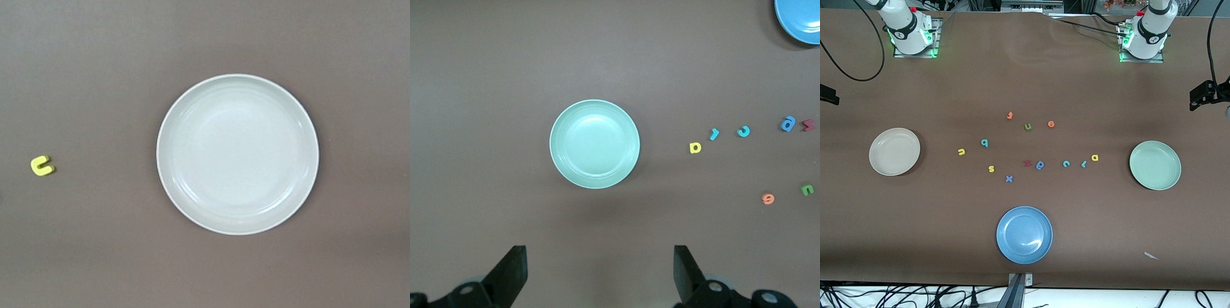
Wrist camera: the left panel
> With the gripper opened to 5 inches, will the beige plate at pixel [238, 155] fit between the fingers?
no
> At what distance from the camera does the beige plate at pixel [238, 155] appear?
52.9 centimetres
